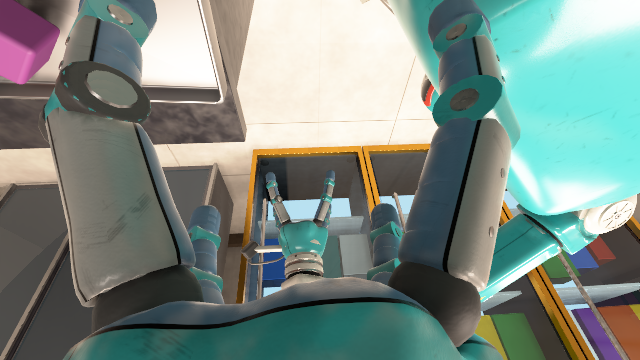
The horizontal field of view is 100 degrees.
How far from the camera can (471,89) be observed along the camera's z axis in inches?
2.37

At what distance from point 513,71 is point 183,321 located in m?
0.255

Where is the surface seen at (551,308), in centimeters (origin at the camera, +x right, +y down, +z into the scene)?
(120.7, 67.0, 142.1)

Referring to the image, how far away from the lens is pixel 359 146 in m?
2.113

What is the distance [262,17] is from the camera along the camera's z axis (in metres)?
1.351

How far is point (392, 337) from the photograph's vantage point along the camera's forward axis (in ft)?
0.099

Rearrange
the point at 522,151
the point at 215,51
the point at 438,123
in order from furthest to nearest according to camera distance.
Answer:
the point at 215,51
the point at 522,151
the point at 438,123

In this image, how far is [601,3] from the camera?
0.170 m

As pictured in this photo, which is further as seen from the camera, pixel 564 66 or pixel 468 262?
pixel 564 66

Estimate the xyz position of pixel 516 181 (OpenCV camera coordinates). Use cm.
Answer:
(24.1, 0.2, 33.5)

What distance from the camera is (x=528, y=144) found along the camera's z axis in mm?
270

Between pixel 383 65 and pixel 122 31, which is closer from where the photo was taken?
pixel 122 31

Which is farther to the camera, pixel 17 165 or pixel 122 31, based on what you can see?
pixel 17 165

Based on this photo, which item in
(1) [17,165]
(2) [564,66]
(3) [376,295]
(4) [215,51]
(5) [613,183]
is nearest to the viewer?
(3) [376,295]

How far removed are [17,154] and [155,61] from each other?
2.335m

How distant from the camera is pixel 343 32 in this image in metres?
1.435

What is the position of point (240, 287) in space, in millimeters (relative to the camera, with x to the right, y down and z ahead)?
(-423, 572, 1450)

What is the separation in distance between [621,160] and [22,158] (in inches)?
118.70

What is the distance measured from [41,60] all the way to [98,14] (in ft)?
1.796

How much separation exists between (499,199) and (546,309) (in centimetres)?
194.7

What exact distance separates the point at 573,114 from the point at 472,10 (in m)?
0.242

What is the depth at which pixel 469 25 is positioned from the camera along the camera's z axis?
0.074 m

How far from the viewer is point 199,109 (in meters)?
0.627
